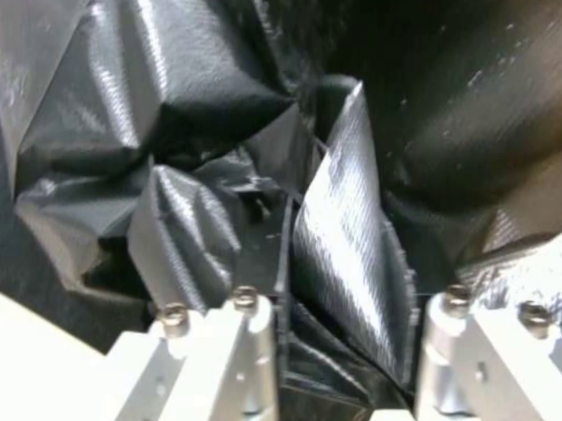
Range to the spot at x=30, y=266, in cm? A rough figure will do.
18cm.

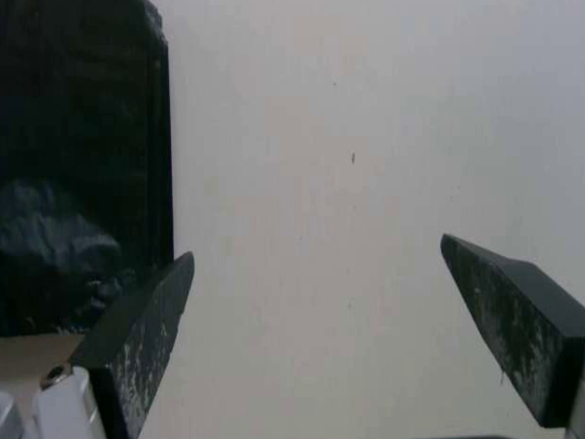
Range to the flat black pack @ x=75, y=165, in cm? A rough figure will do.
35cm.

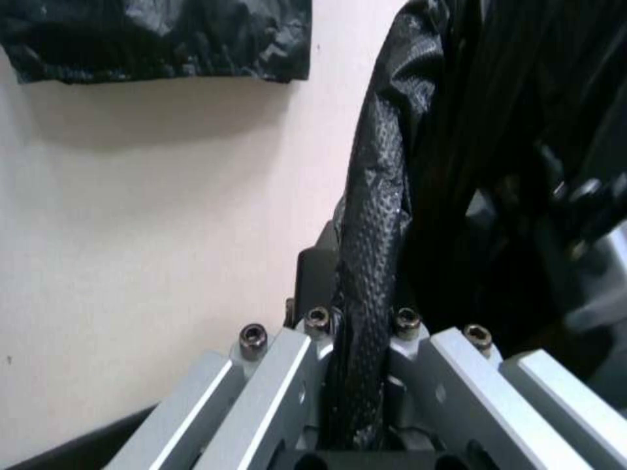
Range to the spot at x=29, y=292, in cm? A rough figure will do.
36cm.

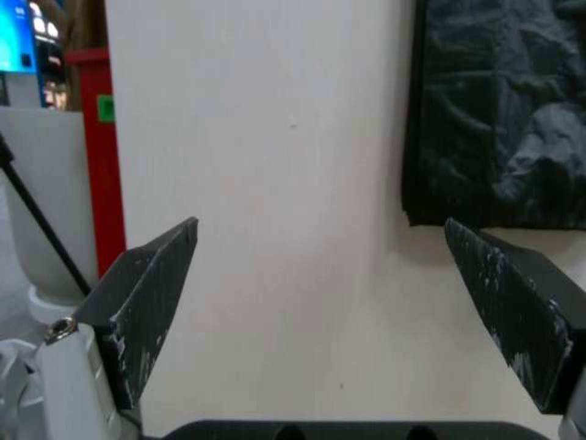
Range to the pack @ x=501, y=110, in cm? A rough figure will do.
35cm.

